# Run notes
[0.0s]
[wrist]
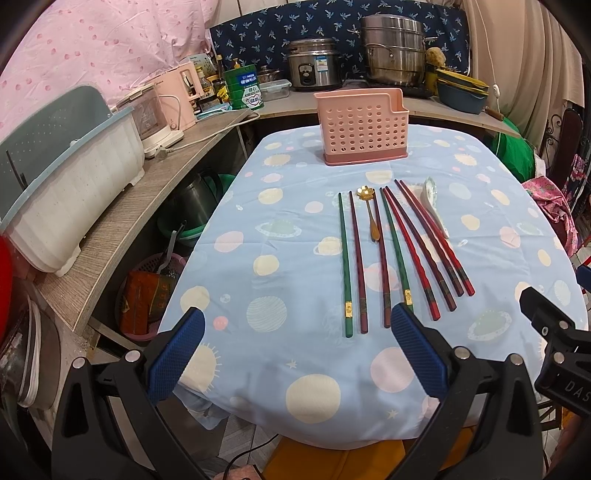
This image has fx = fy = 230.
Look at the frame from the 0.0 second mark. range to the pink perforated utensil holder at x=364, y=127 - 0.386 meters
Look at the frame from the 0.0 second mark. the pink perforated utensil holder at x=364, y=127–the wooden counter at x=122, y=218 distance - 0.494 meters
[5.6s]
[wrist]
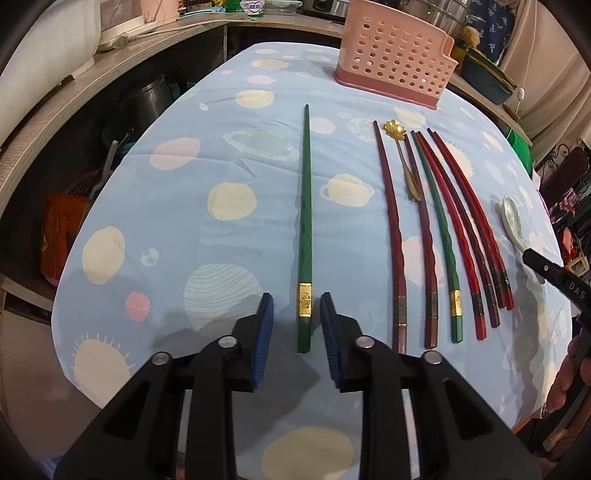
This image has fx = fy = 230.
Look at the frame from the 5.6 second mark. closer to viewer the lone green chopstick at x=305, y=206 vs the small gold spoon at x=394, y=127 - The lone green chopstick
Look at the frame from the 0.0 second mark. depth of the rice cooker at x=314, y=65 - 0.757 meters
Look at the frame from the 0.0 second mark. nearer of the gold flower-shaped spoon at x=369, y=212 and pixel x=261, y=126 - The gold flower-shaped spoon at x=369, y=212
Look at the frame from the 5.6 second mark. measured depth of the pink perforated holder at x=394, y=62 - 0.230 meters
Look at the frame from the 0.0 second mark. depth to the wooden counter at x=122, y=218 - 0.336 meters
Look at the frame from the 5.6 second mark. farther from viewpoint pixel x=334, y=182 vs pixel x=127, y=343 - Pixel x=334, y=182
